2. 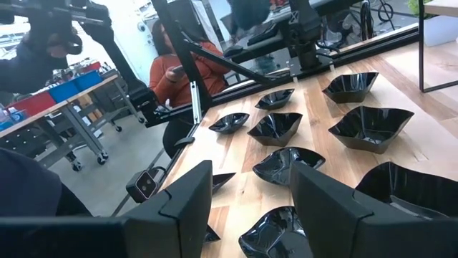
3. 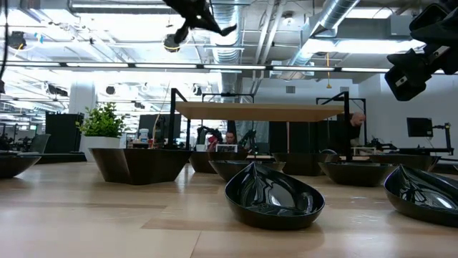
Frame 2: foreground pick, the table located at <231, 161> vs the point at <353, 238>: The point at <353, 238>
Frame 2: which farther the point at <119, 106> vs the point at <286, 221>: The point at <119, 106>
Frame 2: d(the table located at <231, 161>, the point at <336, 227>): 405 millimeters
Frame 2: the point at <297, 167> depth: 98 millimeters
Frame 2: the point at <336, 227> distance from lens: 69 millimeters
